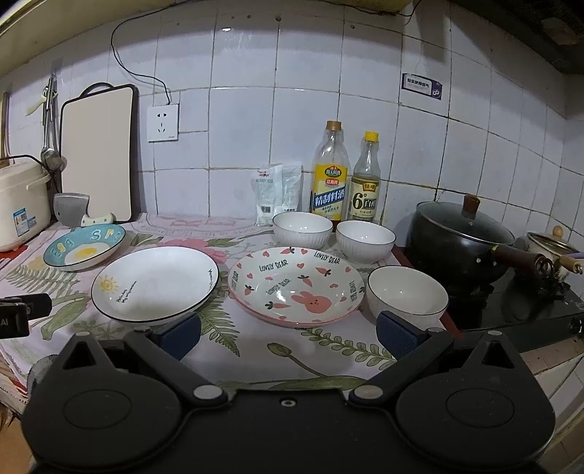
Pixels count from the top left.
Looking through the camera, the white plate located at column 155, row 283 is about 15.8 inches away.
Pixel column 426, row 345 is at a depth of 3.0 inches.
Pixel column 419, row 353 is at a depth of 2.8 inches.
